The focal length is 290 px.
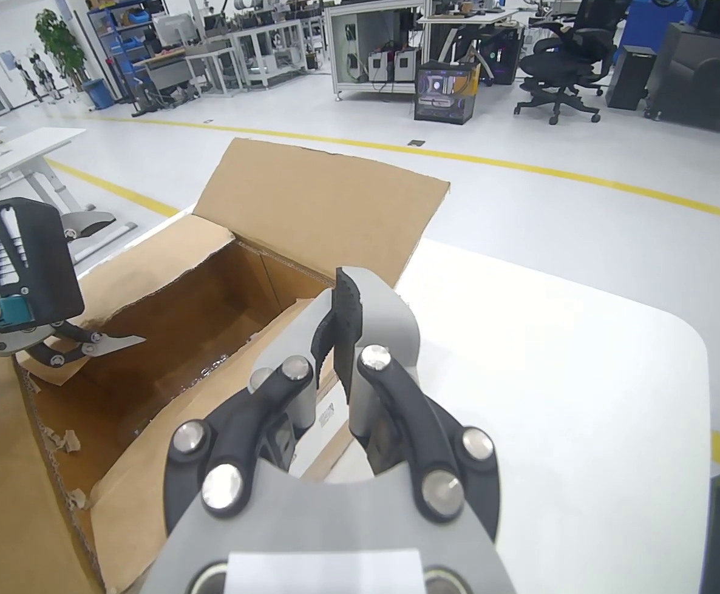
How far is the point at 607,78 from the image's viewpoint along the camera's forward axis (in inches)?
111.97

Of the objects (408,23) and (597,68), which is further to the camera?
(408,23)

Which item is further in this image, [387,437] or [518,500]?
[518,500]

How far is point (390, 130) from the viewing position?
8.227ft

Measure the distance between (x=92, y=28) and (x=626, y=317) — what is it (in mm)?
6820

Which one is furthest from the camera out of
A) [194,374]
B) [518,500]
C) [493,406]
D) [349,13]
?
[349,13]

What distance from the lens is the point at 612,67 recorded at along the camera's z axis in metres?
2.860

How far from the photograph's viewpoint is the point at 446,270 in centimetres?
48.0

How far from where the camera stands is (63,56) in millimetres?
3827

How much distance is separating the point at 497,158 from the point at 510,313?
6.595 ft

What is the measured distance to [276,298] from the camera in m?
0.360

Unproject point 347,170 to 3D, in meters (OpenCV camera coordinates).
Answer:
(-0.013, -0.119, 0.272)

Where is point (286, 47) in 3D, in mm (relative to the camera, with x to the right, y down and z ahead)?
(-1105, -3767, 4118)

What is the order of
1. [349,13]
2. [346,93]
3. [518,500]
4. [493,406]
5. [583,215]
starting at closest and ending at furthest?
[518,500], [493,406], [583,215], [349,13], [346,93]

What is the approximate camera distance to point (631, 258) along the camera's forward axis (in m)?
1.306

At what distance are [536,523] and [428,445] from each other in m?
0.294

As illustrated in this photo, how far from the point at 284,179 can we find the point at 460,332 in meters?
0.293

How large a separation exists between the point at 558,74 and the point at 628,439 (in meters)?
3.067

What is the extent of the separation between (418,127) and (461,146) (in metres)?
0.532

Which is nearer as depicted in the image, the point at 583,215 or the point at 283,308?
the point at 283,308

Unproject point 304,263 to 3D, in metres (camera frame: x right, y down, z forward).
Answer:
(-0.054, -0.030, 0.272)

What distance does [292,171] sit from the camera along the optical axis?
300mm

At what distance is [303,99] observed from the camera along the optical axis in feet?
11.163
